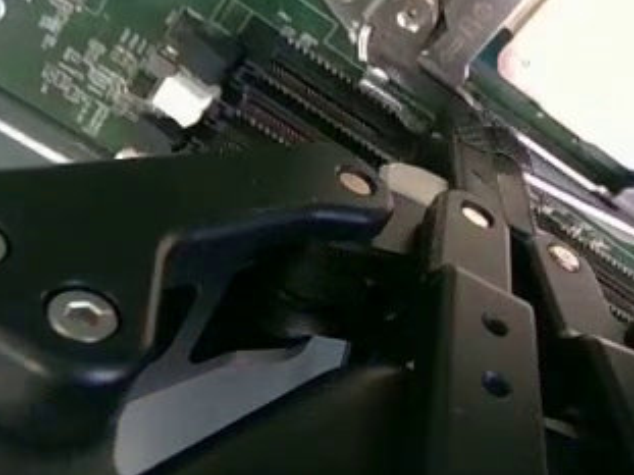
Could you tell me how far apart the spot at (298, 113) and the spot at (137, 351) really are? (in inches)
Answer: 3.6 in
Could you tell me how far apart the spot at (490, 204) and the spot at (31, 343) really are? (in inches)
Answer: 3.0 in
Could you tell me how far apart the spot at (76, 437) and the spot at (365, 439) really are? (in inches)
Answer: 1.0 in
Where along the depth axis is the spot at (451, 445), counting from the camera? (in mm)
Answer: 71 mm
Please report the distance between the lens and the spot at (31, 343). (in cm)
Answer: 6.9 cm
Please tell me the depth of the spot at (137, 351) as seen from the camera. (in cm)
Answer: 7.2 cm
